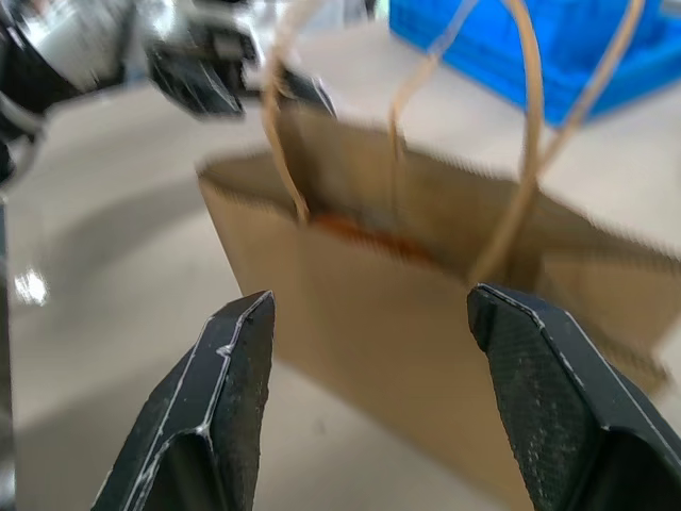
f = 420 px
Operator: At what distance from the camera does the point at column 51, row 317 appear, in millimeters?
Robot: The camera sees the point at column 51, row 317 at a depth of 334 mm.
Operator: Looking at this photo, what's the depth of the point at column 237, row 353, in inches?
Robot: The depth of the point at column 237, row 353 is 3 in.
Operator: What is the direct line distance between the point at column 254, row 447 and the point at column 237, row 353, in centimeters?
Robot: The segment joining the point at column 254, row 447 and the point at column 237, row 353 has a length of 2 cm.
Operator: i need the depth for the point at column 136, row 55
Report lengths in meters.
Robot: From the viewpoint of this photo, the point at column 136, row 55 is 0.30 m away.
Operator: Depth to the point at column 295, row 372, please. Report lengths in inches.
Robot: The point at column 295, row 372 has a depth from the camera of 11 in.
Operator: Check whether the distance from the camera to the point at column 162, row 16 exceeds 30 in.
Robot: No.
